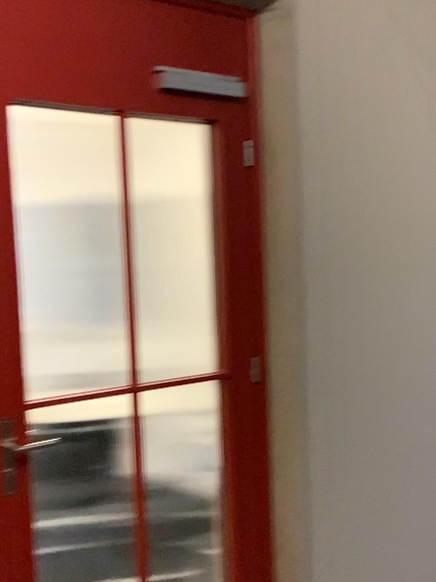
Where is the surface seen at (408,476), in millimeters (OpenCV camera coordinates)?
(808, 787, 3530)

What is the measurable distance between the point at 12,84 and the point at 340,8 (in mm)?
1400

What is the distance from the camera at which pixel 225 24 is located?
299 cm

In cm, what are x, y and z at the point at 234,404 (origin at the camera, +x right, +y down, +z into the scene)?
(6, 41, 300)

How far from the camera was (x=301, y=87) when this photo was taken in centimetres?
310

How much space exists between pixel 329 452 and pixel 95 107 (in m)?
1.54

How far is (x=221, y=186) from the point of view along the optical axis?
9.75 feet

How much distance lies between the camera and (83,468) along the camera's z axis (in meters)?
3.96

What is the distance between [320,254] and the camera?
10.4 ft

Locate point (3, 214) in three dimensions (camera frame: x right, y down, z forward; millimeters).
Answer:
(-603, -214, 2405)

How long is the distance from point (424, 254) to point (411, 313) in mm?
264

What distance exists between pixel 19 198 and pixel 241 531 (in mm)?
1434

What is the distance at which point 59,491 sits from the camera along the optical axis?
12.9ft

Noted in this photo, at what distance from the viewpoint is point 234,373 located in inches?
118

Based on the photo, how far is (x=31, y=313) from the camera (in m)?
2.46

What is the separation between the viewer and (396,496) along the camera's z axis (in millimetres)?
3480
